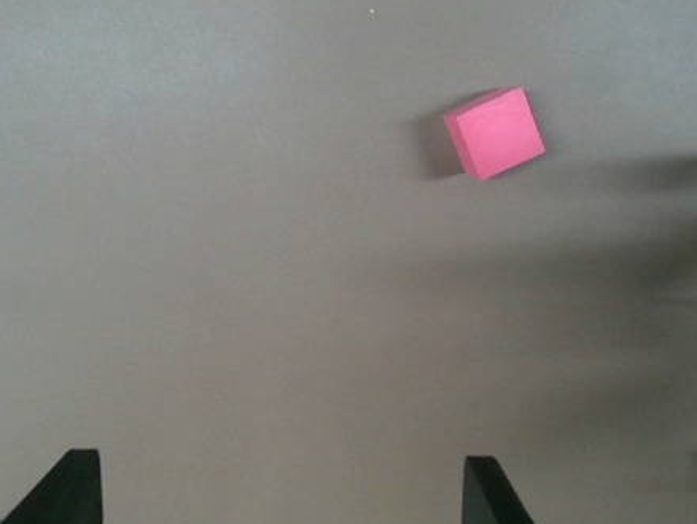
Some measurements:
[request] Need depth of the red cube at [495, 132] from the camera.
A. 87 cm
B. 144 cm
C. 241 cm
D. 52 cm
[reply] D
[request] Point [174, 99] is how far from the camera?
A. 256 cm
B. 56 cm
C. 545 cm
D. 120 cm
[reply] B
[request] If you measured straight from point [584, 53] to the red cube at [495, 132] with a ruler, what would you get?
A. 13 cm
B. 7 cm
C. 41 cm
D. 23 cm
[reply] A
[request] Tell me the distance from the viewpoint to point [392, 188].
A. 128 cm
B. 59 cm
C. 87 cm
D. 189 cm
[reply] B
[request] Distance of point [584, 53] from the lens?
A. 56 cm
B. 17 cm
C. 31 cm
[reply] A
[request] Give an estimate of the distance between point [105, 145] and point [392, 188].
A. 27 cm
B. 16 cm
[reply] A
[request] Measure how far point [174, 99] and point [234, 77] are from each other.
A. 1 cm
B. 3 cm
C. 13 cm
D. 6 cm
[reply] D
